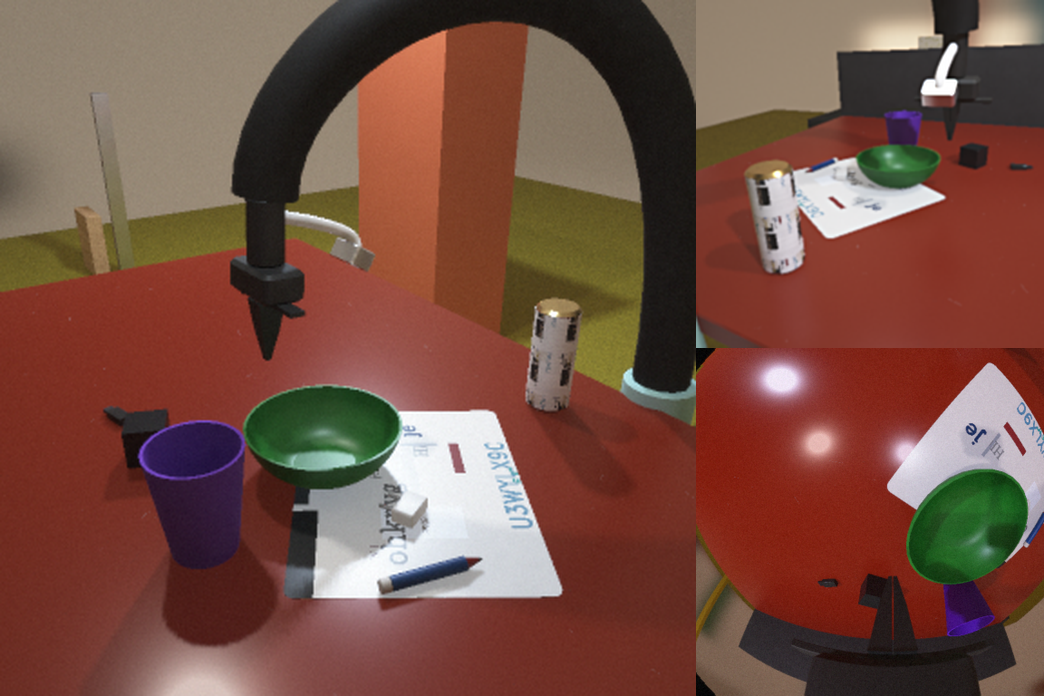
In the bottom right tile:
Operator: how far away is the cup seen at (965, 609) from the camera in this shot
No need to be exact.
Robot: Roughly 18 cm
Operator: the depth at the block seen at (872, 591)? No need to be exact.
Robot: Roughly 24 cm
Operator: Can you tell how far the bowl seen at (967, 526) is from the camera? No need to be exact.
Robot: Roughly 19 cm
Operator: Which is further into the scene, the marker seen at (1036, 529) or the spot at (971, 419)?
Robot: The marker seen at (1036, 529)
Operator: Report the point-to-point distance between the plug seen at (828, 583) and the bowl seen at (967, 526). No need to be exact.
Robot: Roughly 28 cm
Operator: Who is nearer to the camera, the spot at (852, 552) or the plug seen at (828, 583)?
Robot: The spot at (852, 552)
Operator: between the spot at (765, 489) and the spot at (975, 402) which is further from camera
Robot: The spot at (765, 489)
